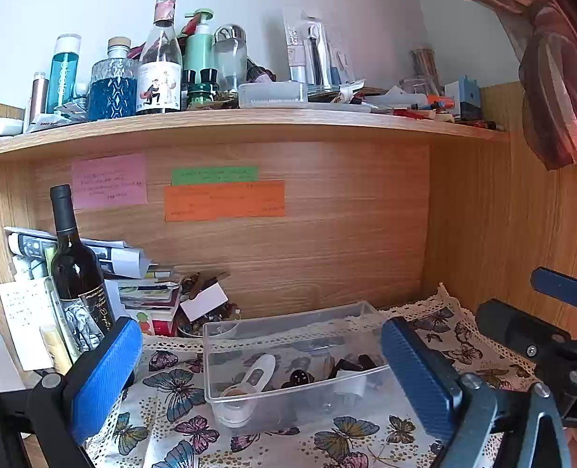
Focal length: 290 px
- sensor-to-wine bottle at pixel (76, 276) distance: 26.7 cm
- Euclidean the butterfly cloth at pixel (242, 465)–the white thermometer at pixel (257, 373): 13.9 cm
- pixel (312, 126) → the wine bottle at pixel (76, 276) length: 31.9 cm
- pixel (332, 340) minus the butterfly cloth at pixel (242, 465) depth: 23.6 cm
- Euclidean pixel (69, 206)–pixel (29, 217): 22.4 cm
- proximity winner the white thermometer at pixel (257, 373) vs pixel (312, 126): Pixel (312, 126)
